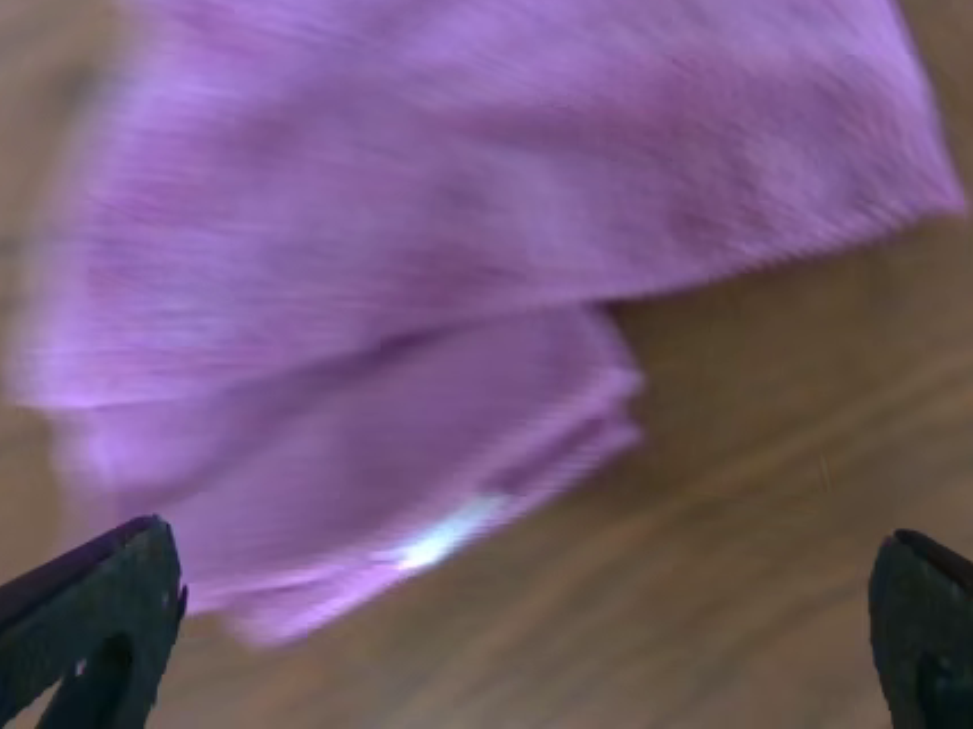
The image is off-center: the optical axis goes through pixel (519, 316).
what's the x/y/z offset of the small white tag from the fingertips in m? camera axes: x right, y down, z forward (-0.016, 0.010, 0.050)
